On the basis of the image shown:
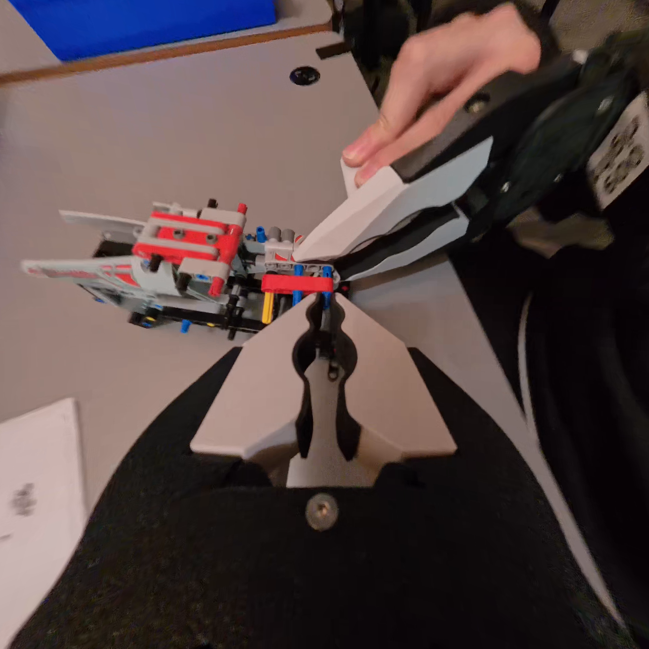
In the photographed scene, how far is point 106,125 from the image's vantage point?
0.947 feet

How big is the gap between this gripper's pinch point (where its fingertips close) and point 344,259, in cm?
3.5

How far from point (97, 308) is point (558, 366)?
0.38 m

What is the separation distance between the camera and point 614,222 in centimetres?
13.4

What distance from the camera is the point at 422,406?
0.07 metres

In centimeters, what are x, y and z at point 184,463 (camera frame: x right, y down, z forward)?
(-3.1, 3.1, 6.1)

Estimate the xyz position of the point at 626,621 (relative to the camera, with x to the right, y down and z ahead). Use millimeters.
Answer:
(208, 205, 188)

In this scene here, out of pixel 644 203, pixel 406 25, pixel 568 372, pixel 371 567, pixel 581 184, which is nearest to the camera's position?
pixel 371 567

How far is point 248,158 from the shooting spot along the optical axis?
27.3 cm

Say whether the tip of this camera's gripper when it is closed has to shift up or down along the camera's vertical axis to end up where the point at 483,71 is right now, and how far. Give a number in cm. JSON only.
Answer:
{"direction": "up", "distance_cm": 9.9}

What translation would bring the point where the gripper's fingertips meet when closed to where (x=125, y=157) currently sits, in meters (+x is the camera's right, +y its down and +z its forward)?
(-0.199, -0.153, 0.121)

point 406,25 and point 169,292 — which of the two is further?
point 406,25

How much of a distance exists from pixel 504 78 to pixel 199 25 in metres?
0.41

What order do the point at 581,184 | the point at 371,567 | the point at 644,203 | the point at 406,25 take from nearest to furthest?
1. the point at 371,567
2. the point at 644,203
3. the point at 581,184
4. the point at 406,25

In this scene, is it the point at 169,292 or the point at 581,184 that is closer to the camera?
the point at 169,292

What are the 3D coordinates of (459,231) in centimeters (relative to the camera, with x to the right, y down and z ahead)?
(8.4, -5.8, 16.9)

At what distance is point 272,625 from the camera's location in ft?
0.12

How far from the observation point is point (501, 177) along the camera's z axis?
13.5cm

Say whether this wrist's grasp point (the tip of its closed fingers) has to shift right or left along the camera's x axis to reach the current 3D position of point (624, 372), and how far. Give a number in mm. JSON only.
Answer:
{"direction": "right", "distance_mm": 206}

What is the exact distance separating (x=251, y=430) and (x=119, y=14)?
1.591ft

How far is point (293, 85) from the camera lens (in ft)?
1.01

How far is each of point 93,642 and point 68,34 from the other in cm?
52.2

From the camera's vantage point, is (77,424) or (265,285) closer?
(265,285)

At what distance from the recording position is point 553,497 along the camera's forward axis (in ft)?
0.57

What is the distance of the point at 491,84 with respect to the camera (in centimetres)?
10.4

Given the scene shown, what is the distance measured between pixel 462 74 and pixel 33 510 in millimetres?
342

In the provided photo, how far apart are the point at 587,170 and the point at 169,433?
0.764 ft
